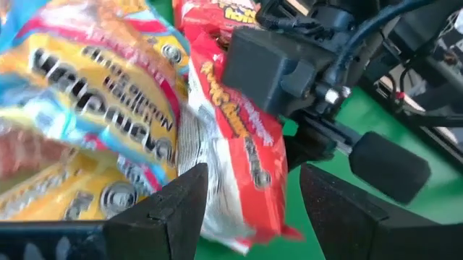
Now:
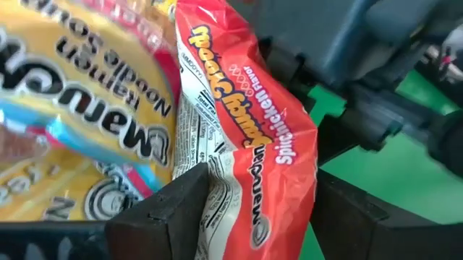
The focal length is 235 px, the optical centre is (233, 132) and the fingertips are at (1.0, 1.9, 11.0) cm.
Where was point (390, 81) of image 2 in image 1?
[319, 114]
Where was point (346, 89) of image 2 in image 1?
[293, 120]
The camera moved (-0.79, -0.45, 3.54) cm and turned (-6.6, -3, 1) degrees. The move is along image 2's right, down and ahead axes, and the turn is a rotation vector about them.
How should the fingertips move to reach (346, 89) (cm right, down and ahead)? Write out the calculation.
In image 1: (293, 120)
Lens distortion: small
Corrected for the turn = (293, 120) rotated by (6.6, 3, -1) degrees = (307, 91)
Shift in x = 307 − 346 = -39 px
Pixels from centre = 307 − 233 = 74 px
Depth = (focal length × move right − pixels from centre × move ahead) ÷ shift = (235 × (-0.79) − 74 × 3.54) ÷ (-39) = (-185.65 − 261.96) ÷ (-39) = -447.61 ÷ (-39) = 11.5 cm
Right of the camera = (x − centre x) × depth ÷ focal length = (346 − 233) × 11.5 ÷ 235 = 5.5 cm
Down from the camera = (y − centre y) × depth ÷ focal length = (89 − 132) × 11.5 ÷ 235 = -2.1 cm
From the fingertips = (right, down, depth) − fingertips = (5.5, -2.1, 11.5) − (1.0, 1.9, 11.0) = (4.5, -4.0, 0.5) cm
Would closing now pinch that exact spot? no
